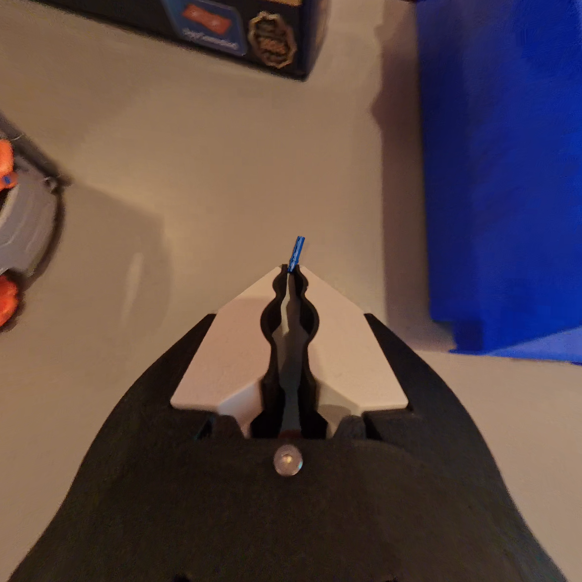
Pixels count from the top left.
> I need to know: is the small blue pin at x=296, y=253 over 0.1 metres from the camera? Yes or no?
Yes
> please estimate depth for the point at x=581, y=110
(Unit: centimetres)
6.3
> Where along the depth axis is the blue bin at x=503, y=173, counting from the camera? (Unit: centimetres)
8.6
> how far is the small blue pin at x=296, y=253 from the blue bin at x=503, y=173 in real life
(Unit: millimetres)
100
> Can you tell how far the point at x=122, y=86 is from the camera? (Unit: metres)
0.181
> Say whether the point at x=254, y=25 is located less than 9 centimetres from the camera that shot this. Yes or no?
No
